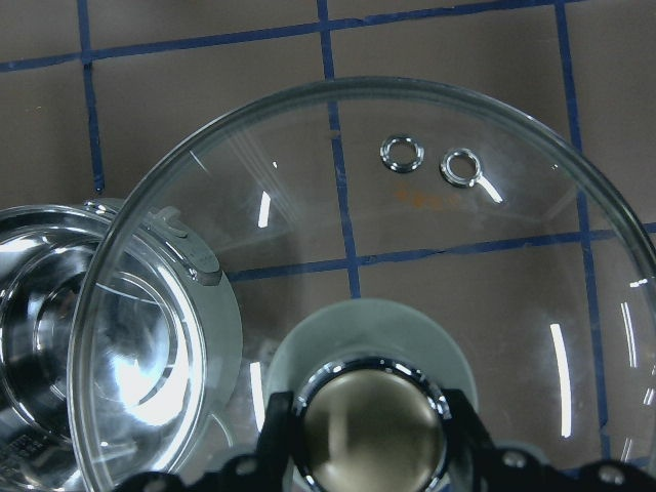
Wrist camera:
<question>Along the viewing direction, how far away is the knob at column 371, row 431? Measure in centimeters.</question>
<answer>13.6</answer>
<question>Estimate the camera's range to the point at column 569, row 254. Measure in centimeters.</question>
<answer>47.4</answer>
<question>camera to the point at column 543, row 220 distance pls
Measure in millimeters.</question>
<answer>474</answer>
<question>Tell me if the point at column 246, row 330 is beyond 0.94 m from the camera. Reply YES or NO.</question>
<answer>NO</answer>
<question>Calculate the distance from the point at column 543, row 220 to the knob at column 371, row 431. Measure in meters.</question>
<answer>0.401</answer>
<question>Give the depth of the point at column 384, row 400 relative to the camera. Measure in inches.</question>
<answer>5.4</answer>
